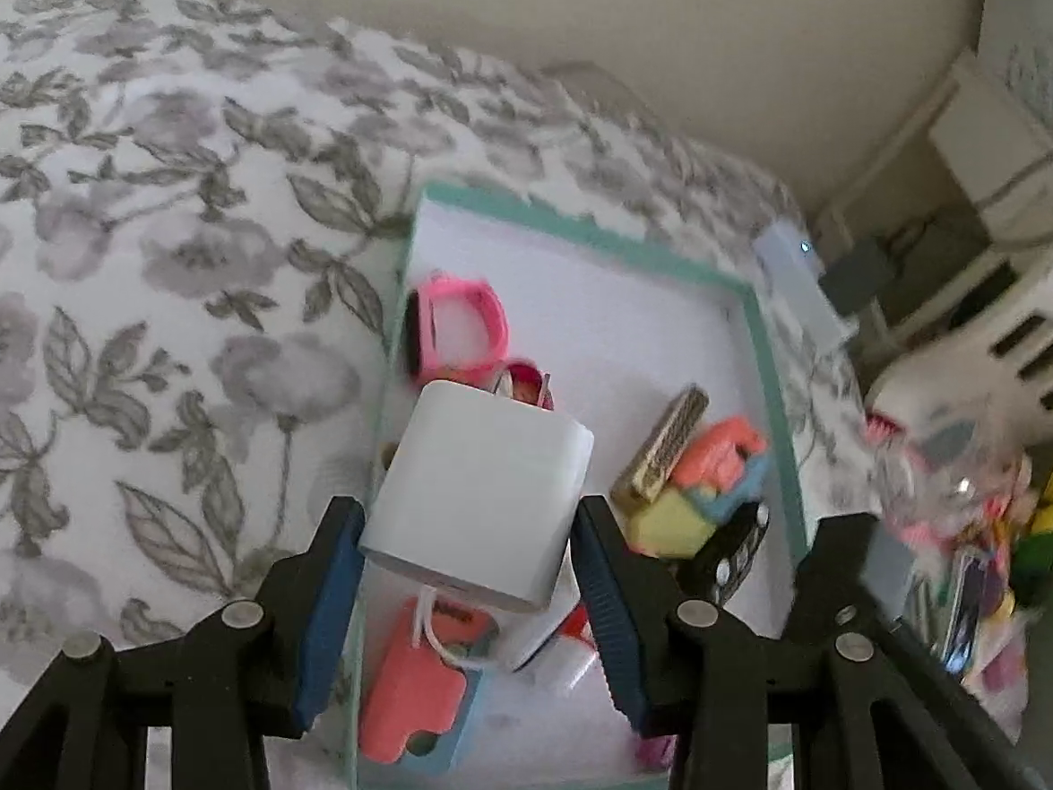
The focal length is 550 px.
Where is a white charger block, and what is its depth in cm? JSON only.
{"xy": [477, 499], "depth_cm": 10.5}
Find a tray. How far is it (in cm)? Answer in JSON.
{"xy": [622, 322], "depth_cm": 31.2}
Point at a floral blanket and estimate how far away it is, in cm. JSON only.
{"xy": [73, 256], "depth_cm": 23.1}
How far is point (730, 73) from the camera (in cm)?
44.1
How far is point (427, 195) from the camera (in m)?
0.289
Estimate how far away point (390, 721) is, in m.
0.163
